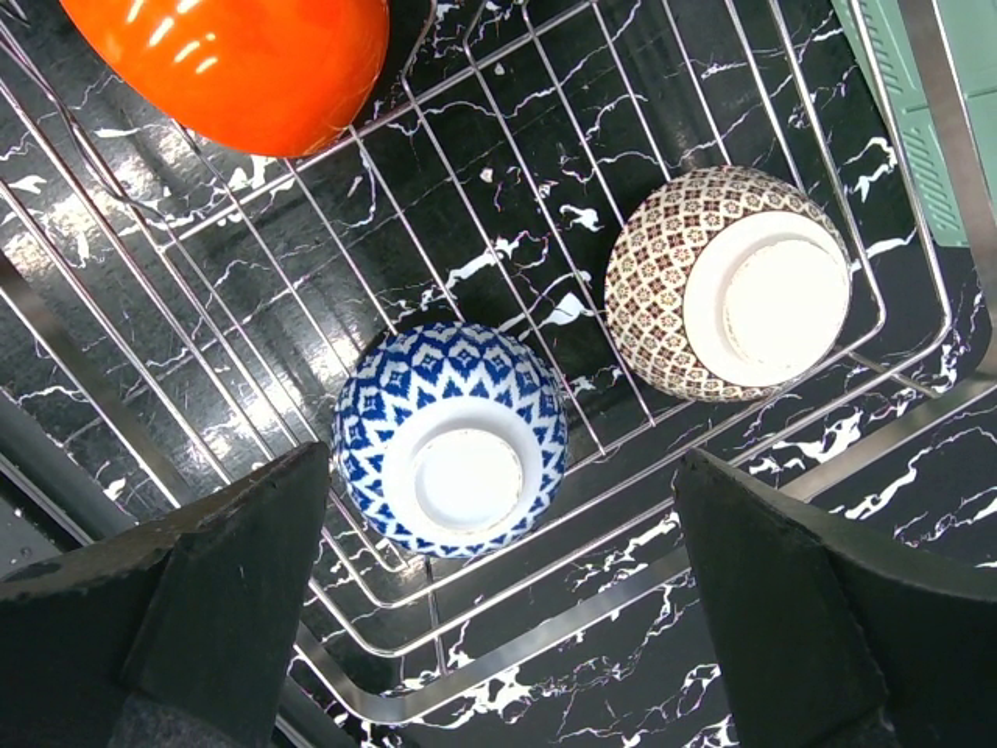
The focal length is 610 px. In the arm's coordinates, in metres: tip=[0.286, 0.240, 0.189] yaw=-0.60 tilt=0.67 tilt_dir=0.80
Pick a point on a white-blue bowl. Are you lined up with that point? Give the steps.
White-blue bowl: pixel (452, 424)
Where the gripper would land if it went straight down: (465, 373)
Gap right in the image ≈ -0.006 m
Gap up in the image ≈ -0.018 m
Image right, in the arm's axes = (cos(yaw), sin(yaw)) = (cos(-0.60), sin(-0.60)) = (0.825, -0.565)
Image up, in the arm's axes = (-sin(yaw), cos(yaw)) = (0.565, 0.825)
Move = gap right · image right + gap up · image up = -0.006 · (0.825, -0.565) + (-0.018) · (0.565, 0.825) = (-0.015, -0.011) m
Goal = tip + move = (0.286, 0.240) + (-0.015, -0.011) = (0.271, 0.229) m
Distance to move = √((-0.015)² + (-0.011)²) = 0.019 m
Lined up (within 0.02 m)? 0.019 < 0.02, so yes
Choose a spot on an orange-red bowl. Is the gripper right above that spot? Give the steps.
Orange-red bowl: pixel (265, 77)
Where the gripper would land if it went straight down: (465, 373)
Gap right in the image ≈ -0.062 m
Gap up in the image ≈ 0.103 m
Image right, in the arm's axes = (cos(yaw), sin(yaw)) = (cos(-0.60), sin(-0.60)) = (0.825, -0.565)
Image up, in the arm's axes = (-sin(yaw), cos(yaw)) = (0.565, 0.825)
Move = gap right · image right + gap up · image up = -0.062 · (0.825, -0.565) + 0.103 · (0.565, 0.825) = (0.007, 0.120) m
Goal = tip + move = (0.286, 0.240) + (0.007, 0.120) = (0.293, 0.360) m
Distance to move = √(0.007² + 0.120²) = 0.120 m
Lined up (within 0.02 m)? 0.120 ≥ 0.02, so no
